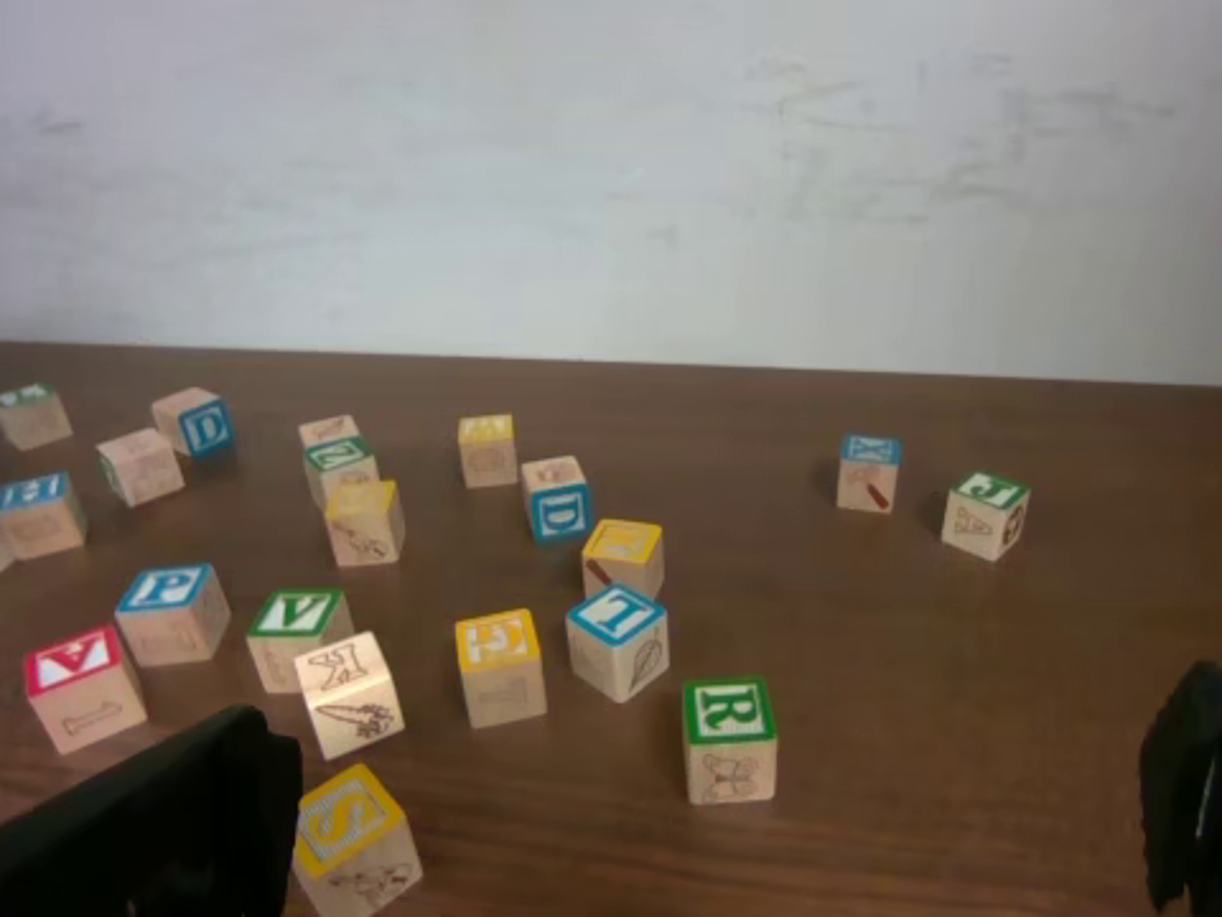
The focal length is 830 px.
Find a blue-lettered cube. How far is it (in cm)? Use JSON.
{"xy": [171, 612], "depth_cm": 34.5}
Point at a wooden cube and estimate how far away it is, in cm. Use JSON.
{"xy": [82, 686], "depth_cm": 31.0}
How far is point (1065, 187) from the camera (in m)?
0.549
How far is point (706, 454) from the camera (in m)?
0.519
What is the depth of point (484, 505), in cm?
46.7
